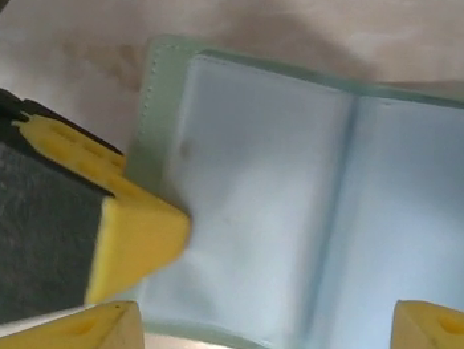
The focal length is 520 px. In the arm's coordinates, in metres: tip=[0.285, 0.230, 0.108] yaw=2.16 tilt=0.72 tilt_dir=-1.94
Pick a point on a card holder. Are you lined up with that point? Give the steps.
Card holder: pixel (370, 203)
Where the gripper would land if it went straight down: (388, 262)
Offset right in the image ≈ -0.005 m
Offset up in the image ≈ 0.019 m
Image right, in the arm's axes = (cos(yaw), sin(yaw)) = (cos(2.16), sin(2.16)) = (-0.556, 0.831)
Image up, in the arm's axes = (-sin(yaw), cos(yaw)) = (-0.831, -0.556)
Move = offset right × image right + offset up × image up = -0.005 × (-0.556, 0.831) + 0.019 × (-0.831, -0.556) = (-0.013, -0.015) m
Target = tip + move = (0.285, 0.230) + (-0.013, -0.015) = (0.272, 0.215) m
Length of the move = √((-0.013)² + (-0.015)²) = 0.01985 m
Lined up (within 0.02 m)? 0.01985 < 0.02, so yes
